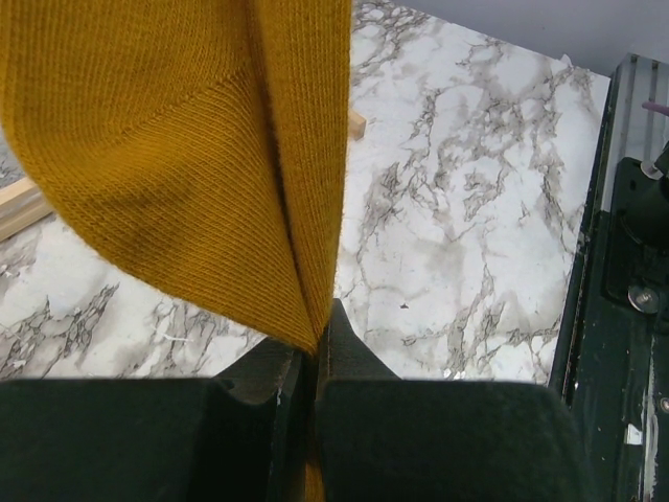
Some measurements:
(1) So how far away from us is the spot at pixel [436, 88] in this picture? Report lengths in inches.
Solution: I'd say 20.8 in.
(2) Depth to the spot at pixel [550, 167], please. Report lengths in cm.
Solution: Depth: 47.5 cm.
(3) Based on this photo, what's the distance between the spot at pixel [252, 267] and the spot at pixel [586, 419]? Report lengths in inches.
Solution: Estimated: 14.4 in.
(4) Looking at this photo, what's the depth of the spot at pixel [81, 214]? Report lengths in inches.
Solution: Roughly 2.7 in.
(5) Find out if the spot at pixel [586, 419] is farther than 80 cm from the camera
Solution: No
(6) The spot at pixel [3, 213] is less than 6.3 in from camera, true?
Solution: No
